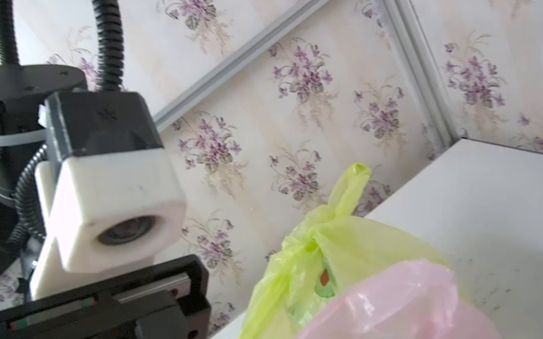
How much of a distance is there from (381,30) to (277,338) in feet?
1.914

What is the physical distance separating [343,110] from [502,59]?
266mm

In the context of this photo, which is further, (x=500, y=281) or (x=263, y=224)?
(x=263, y=224)

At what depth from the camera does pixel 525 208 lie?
0.541m

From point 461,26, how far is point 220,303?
26.84 inches

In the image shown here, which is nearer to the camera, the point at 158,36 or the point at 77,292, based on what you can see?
the point at 77,292

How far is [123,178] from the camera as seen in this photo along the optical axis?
0.302 ft

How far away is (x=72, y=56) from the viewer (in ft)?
1.811

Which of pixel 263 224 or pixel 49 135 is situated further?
pixel 263 224

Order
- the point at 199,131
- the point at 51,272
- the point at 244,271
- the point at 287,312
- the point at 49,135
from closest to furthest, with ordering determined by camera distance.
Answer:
1. the point at 49,135
2. the point at 51,272
3. the point at 287,312
4. the point at 199,131
5. the point at 244,271

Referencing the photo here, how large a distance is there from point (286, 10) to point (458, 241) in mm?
468

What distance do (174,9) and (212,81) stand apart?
0.135 meters

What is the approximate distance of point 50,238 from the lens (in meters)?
0.110

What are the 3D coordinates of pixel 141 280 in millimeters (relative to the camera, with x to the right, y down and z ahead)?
(-59, 47, 148)

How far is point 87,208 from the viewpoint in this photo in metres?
0.084

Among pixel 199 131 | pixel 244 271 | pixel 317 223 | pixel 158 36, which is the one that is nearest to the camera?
pixel 317 223

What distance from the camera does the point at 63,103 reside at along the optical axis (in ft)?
0.315

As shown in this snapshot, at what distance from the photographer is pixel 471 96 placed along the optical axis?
2.291 ft

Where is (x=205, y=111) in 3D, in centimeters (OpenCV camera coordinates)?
(-12.9, -10.4, 64.5)

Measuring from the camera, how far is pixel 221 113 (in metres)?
0.655

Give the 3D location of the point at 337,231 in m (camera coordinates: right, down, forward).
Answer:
(0.073, 0.067, 0.400)

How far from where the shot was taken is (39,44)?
1.751ft

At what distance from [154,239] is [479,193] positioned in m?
0.634
